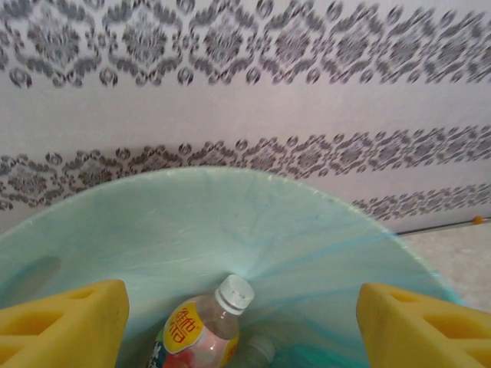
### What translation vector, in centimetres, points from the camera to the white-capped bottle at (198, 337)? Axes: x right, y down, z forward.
(-3.5, 12.5, 24.9)

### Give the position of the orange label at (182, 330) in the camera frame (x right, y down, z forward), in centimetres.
(-4.8, 12.1, 25.2)

